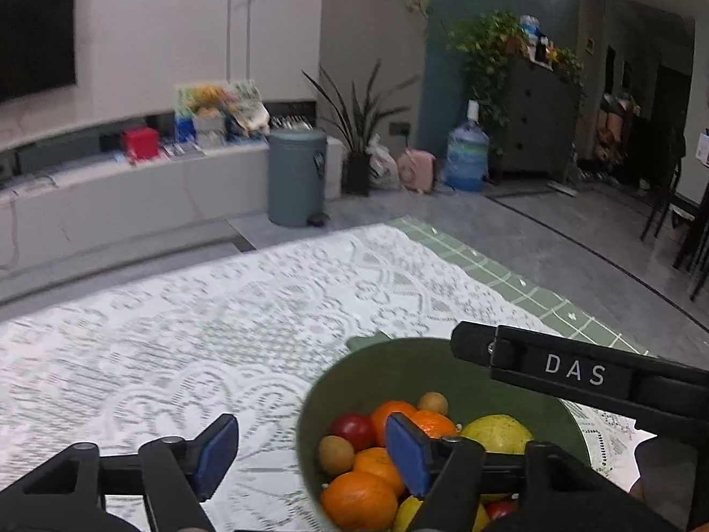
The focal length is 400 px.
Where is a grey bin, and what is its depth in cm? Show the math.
Location: (297, 176)
Opposite edges: (267, 176), (325, 176)
Span in the image = 325 - 267 = 58 px
Real span ≈ 24.6 cm
Distance = focal length · real span / span in the image = 400 · 24.6 / 58 = 169.7 cm
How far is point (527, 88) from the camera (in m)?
2.16
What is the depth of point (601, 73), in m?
2.96
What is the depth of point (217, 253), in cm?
150.0
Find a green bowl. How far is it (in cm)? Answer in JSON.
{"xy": [396, 365], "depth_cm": 30.9}
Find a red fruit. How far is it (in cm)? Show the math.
Location: (353, 431)
Opposite edges: (337, 418), (374, 443)
Span in the image = √((374 - 337)² + (443 - 418)²) = 45 px
Real span ≈ 3.3 cm
Distance = focal length · real span / span in the image = 400 · 3.3 / 45 = 29.3 cm
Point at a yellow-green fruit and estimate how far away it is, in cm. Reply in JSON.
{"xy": [498, 434], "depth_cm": 25.3}
